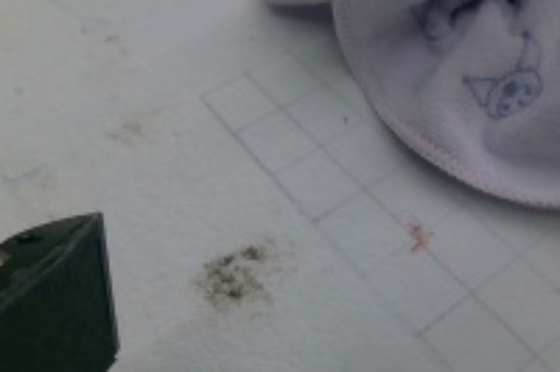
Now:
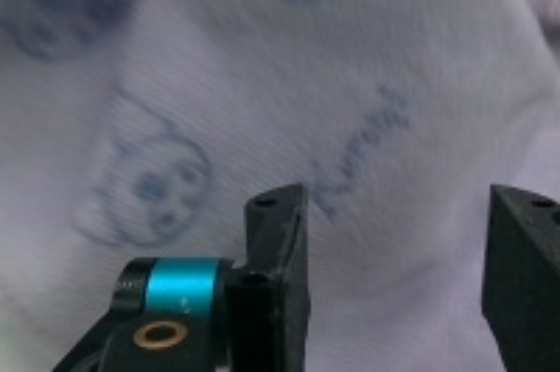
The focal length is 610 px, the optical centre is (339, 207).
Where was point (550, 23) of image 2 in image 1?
out of view
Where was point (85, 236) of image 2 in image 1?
[374, 35]
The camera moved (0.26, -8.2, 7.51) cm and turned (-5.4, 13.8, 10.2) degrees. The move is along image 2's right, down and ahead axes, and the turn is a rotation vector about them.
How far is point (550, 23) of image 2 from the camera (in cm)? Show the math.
Same point in image 1: out of view, so can't triangulate
Estimated depth ≈ 19.1 cm
